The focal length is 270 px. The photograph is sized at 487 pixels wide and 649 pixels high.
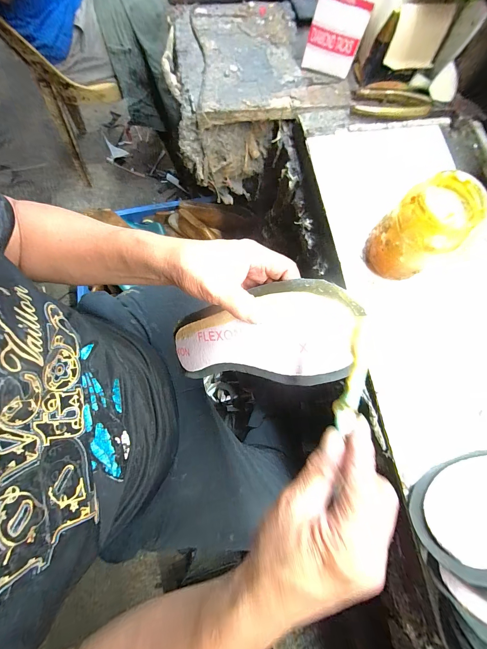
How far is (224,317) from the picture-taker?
0.297 metres

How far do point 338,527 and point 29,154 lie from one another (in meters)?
1.696

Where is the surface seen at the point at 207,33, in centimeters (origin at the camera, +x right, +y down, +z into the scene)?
(-5.9, -47.3, 43.4)

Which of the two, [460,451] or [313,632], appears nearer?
[460,451]

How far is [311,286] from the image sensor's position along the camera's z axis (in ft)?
0.832

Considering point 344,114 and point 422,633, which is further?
point 344,114

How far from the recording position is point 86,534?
0.237 m

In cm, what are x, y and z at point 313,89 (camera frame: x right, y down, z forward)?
(10.9, -36.4, 41.4)

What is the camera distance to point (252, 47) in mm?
432

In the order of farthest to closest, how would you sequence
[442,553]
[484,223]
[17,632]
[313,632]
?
[313,632] > [484,223] > [442,553] > [17,632]

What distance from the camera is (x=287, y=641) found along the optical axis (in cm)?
51.4

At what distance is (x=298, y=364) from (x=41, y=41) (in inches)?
39.39

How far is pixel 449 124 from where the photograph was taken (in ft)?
1.308

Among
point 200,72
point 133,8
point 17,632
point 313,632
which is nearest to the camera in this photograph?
point 17,632

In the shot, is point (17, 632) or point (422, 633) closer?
point (17, 632)

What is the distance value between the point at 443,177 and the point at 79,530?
0.456 meters

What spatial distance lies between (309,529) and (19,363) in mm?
246

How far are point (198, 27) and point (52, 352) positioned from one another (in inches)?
21.90

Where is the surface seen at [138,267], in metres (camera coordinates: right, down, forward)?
(-0.111, -0.061, 0.285)

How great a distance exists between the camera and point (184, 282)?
0.256 m

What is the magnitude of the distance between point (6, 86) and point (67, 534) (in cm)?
190.8

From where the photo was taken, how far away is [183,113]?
0.394 m

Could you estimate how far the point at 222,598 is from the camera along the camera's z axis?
20.2cm
